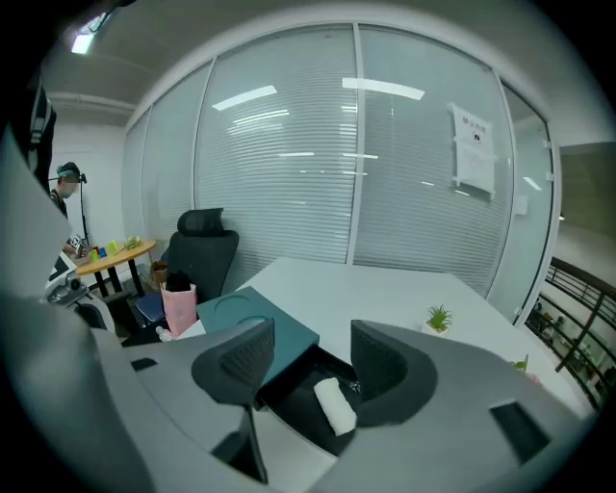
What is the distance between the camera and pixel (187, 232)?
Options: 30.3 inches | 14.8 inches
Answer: 30.3 inches
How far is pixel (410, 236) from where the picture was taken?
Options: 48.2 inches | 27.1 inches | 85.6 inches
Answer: 27.1 inches
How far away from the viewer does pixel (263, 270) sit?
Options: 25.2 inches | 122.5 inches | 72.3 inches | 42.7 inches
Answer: 25.2 inches
